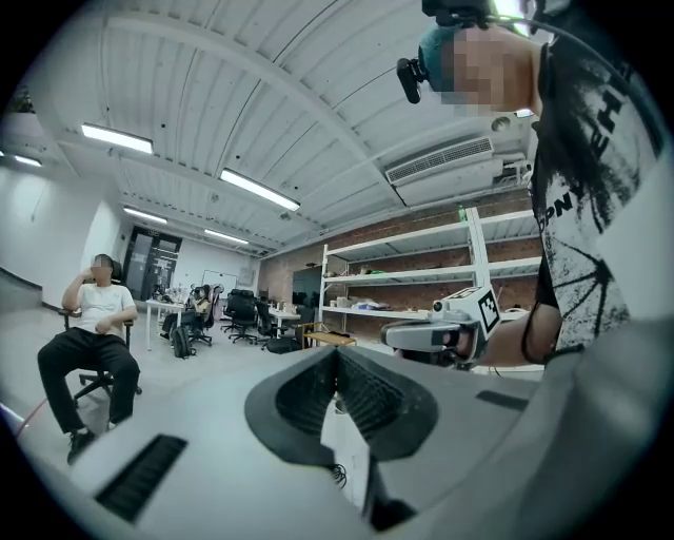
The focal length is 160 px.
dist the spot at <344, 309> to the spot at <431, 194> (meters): 1.98
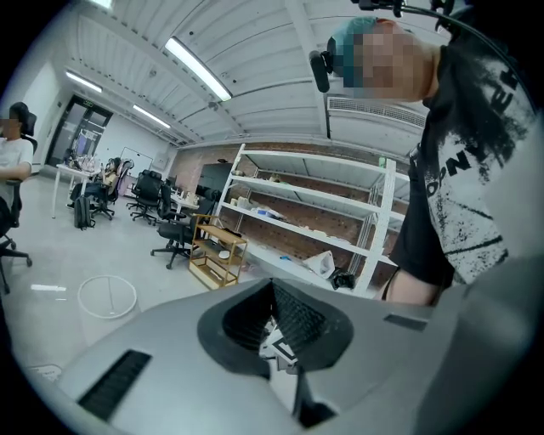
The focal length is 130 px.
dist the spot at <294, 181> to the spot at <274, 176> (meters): 0.49
